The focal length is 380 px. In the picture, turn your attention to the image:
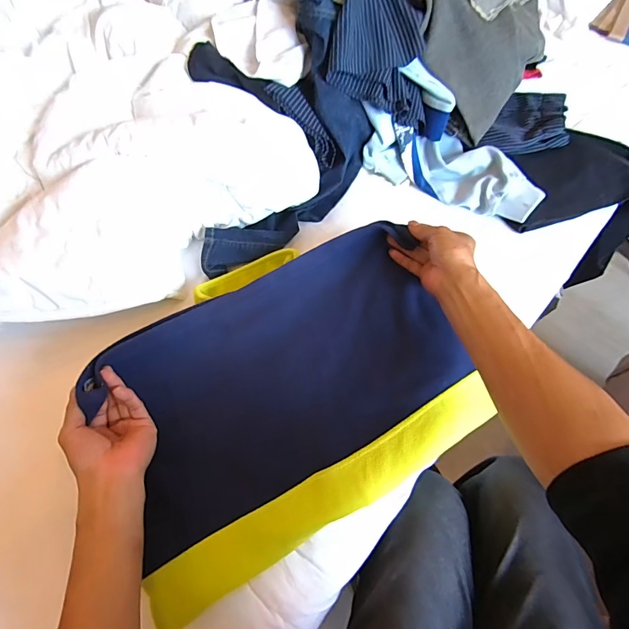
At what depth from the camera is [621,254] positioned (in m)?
1.308

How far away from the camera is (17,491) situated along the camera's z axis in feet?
1.553

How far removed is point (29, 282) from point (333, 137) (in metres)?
0.502

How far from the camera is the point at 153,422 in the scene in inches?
17.23

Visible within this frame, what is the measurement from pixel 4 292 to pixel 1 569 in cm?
33.7

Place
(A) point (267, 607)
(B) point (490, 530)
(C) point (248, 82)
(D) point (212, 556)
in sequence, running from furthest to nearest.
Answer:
(C) point (248, 82), (B) point (490, 530), (A) point (267, 607), (D) point (212, 556)

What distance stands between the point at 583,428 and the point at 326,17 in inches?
25.75

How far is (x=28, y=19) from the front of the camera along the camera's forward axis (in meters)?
0.795

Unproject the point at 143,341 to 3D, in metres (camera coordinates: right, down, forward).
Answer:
(-0.211, 0.033, 0.467)

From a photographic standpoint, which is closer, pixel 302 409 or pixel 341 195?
pixel 302 409

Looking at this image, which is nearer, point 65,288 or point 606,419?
point 606,419

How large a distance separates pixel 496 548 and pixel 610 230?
2.326 feet

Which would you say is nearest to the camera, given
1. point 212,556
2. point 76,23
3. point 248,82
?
point 212,556

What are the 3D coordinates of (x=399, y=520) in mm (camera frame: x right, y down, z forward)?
(105, 258, 477)

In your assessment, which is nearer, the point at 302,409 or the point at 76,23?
the point at 302,409

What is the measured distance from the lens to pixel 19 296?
0.503m

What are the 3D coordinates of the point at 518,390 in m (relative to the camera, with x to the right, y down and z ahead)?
(0.195, 0.073, 0.370)

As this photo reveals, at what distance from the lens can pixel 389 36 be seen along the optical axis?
0.634 m

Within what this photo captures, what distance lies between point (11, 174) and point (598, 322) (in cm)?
154.0

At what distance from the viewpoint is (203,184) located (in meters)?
0.617

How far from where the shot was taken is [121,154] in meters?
0.574

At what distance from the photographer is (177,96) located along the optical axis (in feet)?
2.152

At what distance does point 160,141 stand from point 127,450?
445mm
